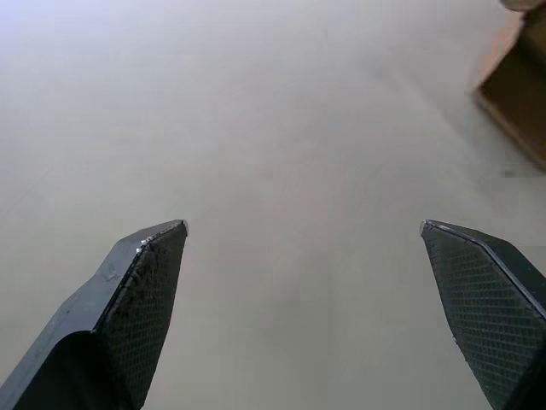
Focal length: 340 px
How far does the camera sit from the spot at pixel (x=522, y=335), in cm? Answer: Depth: 6.0cm.
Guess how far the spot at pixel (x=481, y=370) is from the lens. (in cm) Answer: Approximately 7.3cm.
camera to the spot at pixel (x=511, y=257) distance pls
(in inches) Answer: Roughly 2.7in.
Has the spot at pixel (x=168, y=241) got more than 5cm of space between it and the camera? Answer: Yes
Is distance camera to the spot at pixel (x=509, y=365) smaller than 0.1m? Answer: Yes
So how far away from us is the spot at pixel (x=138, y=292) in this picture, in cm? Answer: Maybe 6.7cm.
